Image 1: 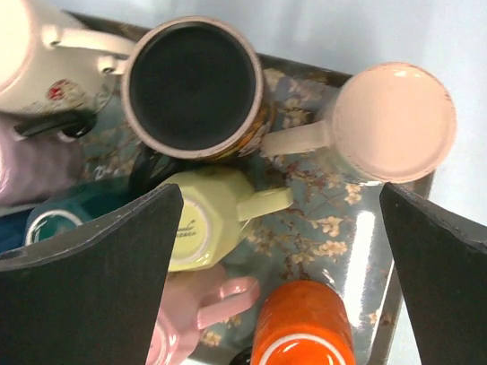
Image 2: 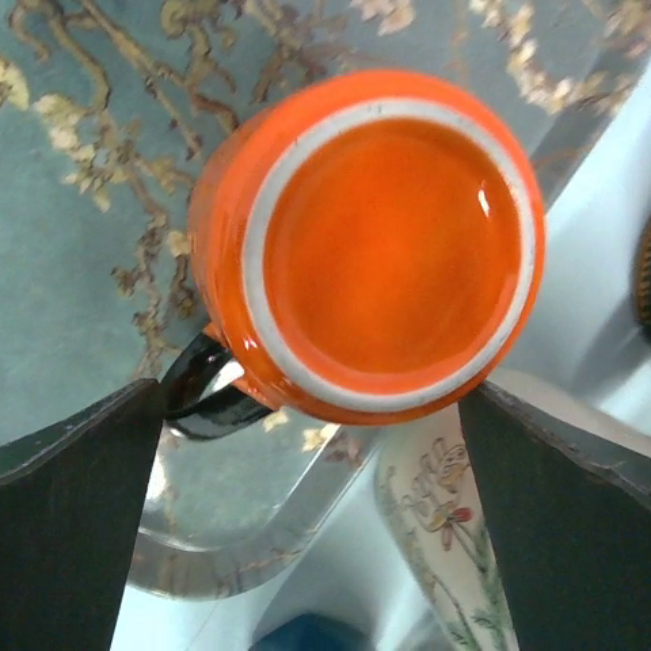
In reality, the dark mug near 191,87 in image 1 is 4.1 inches wide.
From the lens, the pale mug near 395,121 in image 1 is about 8.3 inches away.
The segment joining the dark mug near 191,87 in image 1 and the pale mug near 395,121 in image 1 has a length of 5.5 inches.
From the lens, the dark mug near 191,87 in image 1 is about 9.7 inches away.
